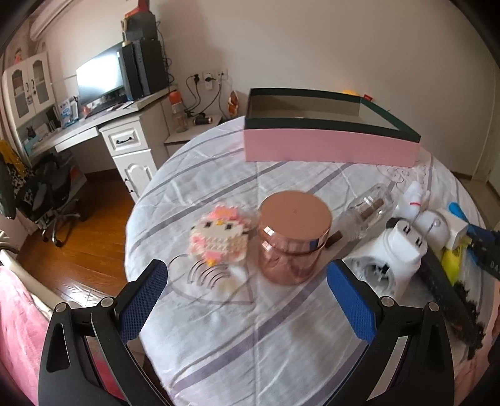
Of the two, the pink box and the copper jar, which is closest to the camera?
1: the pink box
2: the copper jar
2
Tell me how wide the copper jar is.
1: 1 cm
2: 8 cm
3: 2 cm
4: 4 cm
4
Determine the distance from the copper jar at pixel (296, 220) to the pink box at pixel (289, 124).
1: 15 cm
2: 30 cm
1
